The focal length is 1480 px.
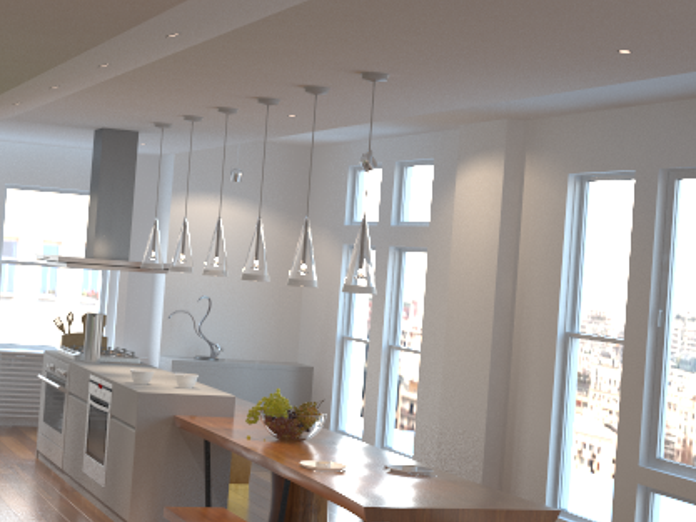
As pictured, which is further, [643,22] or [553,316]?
[553,316]

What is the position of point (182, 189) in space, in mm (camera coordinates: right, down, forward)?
(-1473, -640, 13105)

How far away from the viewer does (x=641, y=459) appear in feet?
27.9

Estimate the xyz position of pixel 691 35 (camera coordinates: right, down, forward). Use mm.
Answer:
(1167, -769, 5118)

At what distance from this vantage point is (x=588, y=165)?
918 centimetres

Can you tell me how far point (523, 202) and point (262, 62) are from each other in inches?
147

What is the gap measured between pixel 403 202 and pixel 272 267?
2.04 meters

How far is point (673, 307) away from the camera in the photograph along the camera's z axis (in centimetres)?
841

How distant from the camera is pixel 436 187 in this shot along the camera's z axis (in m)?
11.1

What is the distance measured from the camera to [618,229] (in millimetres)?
9042

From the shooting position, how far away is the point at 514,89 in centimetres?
688

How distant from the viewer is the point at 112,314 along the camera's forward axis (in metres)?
13.4

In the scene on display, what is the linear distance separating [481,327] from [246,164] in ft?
13.1

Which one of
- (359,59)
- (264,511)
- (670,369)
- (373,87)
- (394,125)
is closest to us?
(359,59)

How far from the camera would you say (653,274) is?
27.8 feet

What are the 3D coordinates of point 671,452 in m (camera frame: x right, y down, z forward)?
(1.78, 1.06, 8.33)

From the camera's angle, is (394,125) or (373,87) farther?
(394,125)

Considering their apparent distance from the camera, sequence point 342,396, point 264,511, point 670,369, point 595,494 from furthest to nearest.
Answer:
point 342,396, point 264,511, point 595,494, point 670,369

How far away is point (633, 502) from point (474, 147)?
9.53ft

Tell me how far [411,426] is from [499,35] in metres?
6.40

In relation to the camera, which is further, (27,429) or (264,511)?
(27,429)

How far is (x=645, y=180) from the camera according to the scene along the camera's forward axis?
860 cm

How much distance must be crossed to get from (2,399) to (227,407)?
15.8 feet
